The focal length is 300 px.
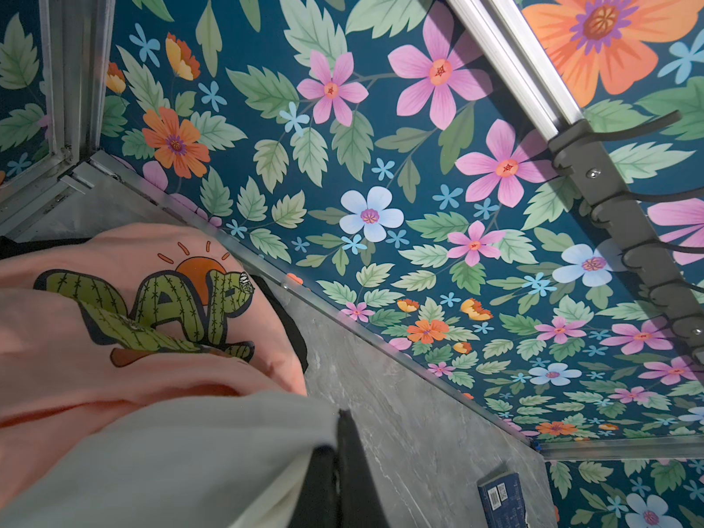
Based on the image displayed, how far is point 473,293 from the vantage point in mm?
480

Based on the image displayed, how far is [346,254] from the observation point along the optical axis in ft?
1.513

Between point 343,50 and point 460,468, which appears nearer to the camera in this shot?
point 343,50

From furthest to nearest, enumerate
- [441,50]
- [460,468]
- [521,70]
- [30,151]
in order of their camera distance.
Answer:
[460,468], [30,151], [441,50], [521,70]

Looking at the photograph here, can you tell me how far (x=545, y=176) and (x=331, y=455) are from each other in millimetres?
358

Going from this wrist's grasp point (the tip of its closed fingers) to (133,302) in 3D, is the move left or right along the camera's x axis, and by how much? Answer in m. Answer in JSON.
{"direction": "left", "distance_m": 0.216}

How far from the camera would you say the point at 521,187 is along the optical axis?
13.41 inches

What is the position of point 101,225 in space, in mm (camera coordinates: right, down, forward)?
(-301, -43, 343)

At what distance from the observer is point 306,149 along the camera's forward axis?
1.149 ft

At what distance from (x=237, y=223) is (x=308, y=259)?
0.121 metres

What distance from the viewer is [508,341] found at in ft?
1.821

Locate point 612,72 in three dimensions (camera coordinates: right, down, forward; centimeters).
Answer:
(21.7, -14.9, 25.4)

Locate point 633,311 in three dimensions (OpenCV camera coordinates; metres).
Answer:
(0.413, 0.066, 0.445)

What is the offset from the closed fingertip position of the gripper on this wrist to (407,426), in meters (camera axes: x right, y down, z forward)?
(0.104, 0.224, 0.442)

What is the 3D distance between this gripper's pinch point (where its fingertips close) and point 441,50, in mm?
295

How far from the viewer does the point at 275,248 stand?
1.557 ft

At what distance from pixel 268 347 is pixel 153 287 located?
13.5cm

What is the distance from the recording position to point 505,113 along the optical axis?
0.290 m

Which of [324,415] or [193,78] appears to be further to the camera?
[193,78]

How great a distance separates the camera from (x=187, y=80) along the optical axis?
31.7cm

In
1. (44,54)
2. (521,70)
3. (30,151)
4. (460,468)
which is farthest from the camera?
(460,468)

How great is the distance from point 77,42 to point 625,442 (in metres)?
1.206

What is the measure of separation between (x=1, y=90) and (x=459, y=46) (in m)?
0.427

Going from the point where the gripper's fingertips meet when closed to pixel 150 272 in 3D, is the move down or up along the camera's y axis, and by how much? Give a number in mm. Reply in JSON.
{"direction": "up", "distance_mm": 43}

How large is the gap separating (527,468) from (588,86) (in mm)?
808

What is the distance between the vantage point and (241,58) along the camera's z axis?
293mm

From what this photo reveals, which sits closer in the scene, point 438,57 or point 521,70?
point 521,70
